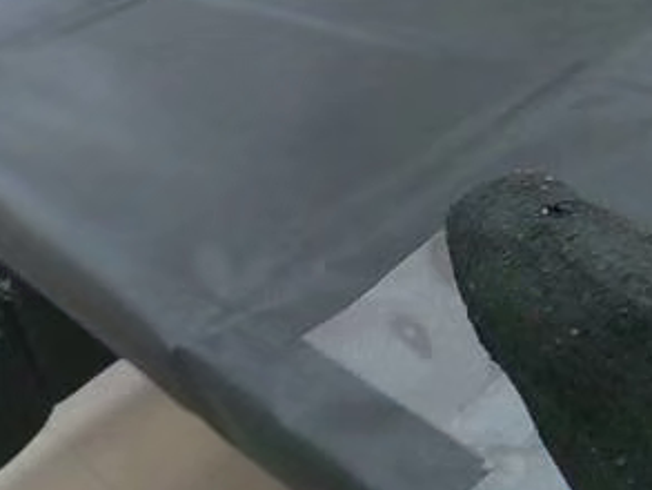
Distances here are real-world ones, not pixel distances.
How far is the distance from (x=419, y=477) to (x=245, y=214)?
0.09 meters

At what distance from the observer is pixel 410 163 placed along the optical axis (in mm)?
237

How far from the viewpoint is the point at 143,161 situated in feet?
0.84

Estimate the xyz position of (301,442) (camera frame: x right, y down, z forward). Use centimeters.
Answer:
(-0.5, 3.6, 17.1)

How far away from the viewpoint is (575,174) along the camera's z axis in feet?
0.73

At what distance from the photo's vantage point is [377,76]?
0.28 m

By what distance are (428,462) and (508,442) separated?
14 millimetres

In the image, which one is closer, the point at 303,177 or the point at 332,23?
the point at 303,177

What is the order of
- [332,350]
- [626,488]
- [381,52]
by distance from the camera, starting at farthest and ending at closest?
[381,52] > [332,350] > [626,488]

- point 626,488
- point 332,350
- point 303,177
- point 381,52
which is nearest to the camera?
point 626,488

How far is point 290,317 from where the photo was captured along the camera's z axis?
19.5cm

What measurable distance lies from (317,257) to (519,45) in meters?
0.12

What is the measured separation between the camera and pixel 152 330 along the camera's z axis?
0.663 feet

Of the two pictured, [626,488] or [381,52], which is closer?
[626,488]

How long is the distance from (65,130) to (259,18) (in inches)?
3.63

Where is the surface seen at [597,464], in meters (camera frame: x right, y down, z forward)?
(0.023, 0.018, 0.082)

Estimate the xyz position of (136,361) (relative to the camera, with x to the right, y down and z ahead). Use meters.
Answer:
(-0.043, 0.027, 0.207)

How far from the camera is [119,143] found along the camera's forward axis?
26.7cm

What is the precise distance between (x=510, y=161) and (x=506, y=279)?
14.3 cm

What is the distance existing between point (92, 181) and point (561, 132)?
0.13 metres

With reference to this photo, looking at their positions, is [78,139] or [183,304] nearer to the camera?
[183,304]

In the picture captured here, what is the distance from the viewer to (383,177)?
234 millimetres

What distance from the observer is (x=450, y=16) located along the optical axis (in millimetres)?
312
